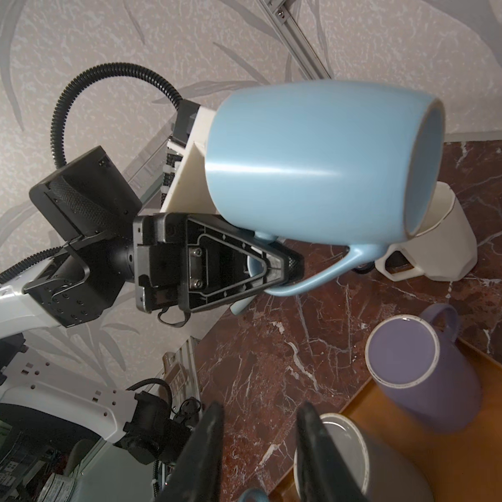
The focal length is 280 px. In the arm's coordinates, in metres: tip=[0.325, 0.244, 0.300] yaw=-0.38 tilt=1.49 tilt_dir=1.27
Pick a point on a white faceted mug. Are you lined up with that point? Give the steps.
White faceted mug: at (439, 243)
Going straight down, the gripper lands: below the image
Offset right in the image: about 0.109 m
Offset up in the image: about 0.225 m
Image right, in the arm's axes = (cos(yaw), sin(yaw)) = (cos(-0.38), sin(-0.38)) = (0.929, -0.371)
Image up, in the arm's axes = (-sin(yaw), cos(yaw)) = (0.371, 0.929)
Move = offset right * image right + offset up * image up = 0.109 * (0.929, -0.371) + 0.225 * (0.371, 0.929) = (0.185, 0.169) m
Target = tip + move = (0.325, 0.244) + (0.185, 0.169) = (0.510, 0.413) m
Distance to move = sqrt(0.185^2 + 0.169^2) = 0.251 m
Lined up (within 0.02 m)? 0.251 >= 0.02, so no
